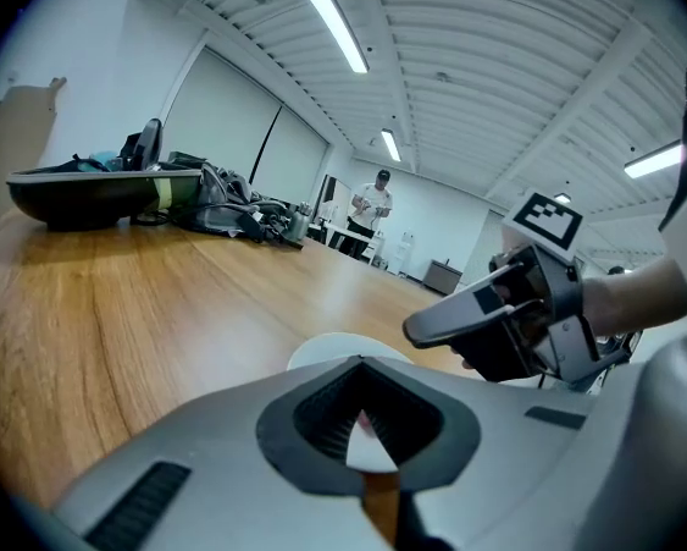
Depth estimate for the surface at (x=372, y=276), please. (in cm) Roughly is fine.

58 centimetres

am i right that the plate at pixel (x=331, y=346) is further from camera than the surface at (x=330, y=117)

no

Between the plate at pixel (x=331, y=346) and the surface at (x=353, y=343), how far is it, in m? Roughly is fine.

0.03 metres

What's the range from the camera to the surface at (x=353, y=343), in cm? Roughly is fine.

22 centimetres

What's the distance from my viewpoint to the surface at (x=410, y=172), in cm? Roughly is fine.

408 centimetres

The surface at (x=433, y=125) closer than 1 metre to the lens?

no

